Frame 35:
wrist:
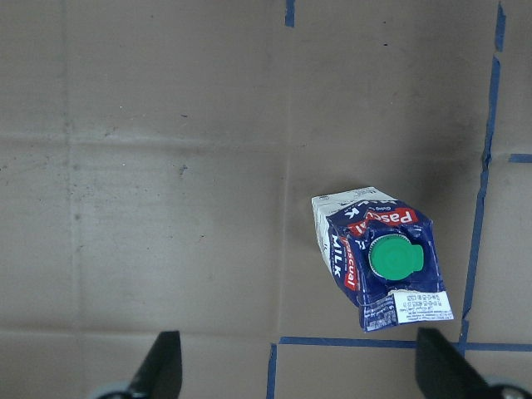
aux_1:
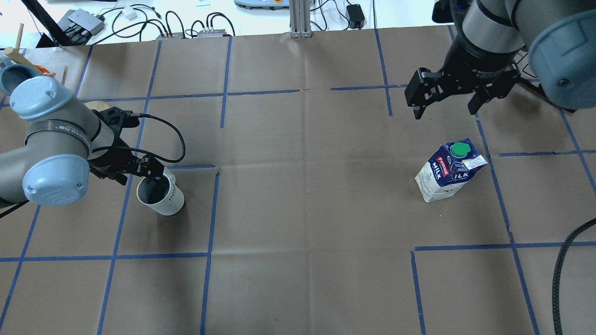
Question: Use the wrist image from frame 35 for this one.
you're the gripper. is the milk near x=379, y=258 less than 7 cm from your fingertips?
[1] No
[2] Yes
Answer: [1]

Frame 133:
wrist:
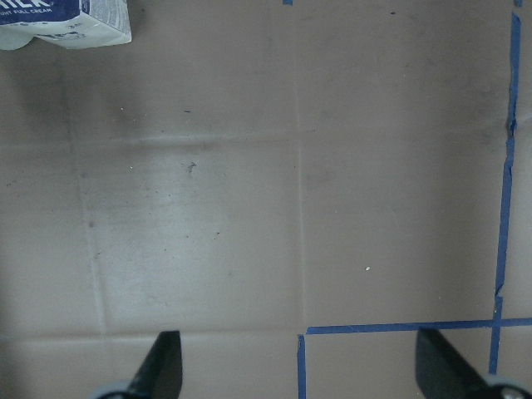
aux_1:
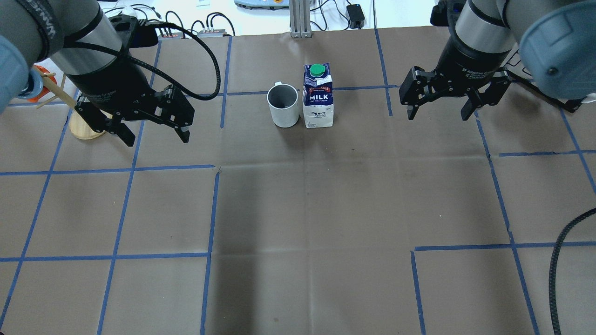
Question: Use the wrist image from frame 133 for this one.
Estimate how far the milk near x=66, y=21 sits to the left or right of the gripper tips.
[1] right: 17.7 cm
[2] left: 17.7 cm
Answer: [2]

